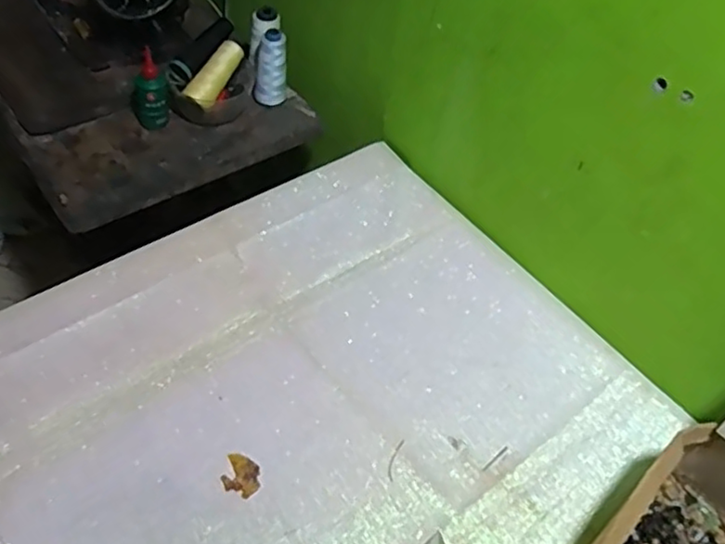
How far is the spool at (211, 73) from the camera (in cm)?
92.7
